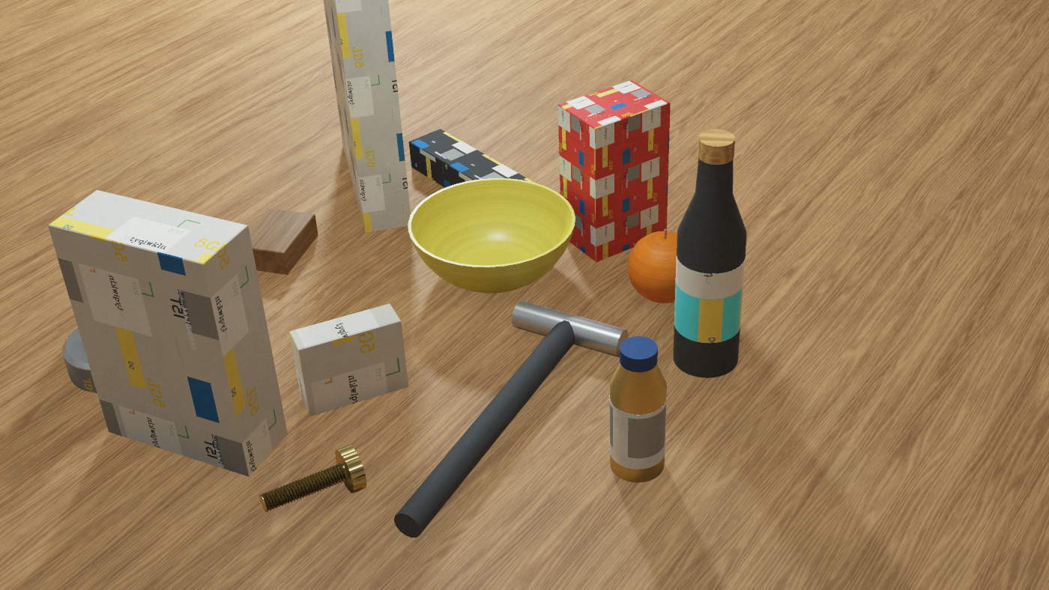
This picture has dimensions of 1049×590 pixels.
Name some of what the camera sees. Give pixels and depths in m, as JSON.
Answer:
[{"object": "block", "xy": [282, 239], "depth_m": 1.357}]

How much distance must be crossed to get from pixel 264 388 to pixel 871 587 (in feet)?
1.682

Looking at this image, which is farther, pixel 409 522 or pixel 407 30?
pixel 407 30

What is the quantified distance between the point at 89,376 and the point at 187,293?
0.241m

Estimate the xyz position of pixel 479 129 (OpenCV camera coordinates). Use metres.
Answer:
(-0.056, -0.204, 1.600)

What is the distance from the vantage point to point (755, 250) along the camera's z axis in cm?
135.7

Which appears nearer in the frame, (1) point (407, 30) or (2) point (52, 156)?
(2) point (52, 156)

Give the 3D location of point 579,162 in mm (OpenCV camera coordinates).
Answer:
(55, -133, 1308)

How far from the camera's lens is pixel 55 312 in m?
1.315

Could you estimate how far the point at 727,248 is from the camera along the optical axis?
111.0cm

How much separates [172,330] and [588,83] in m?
0.806

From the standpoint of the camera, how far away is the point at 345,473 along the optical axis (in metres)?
1.070

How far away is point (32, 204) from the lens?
4.900 feet

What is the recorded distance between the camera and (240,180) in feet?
4.983

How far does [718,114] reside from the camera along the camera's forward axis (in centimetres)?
160.6

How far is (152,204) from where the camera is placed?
41.44 inches

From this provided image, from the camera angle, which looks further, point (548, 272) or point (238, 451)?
point (548, 272)

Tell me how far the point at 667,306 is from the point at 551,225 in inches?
6.19
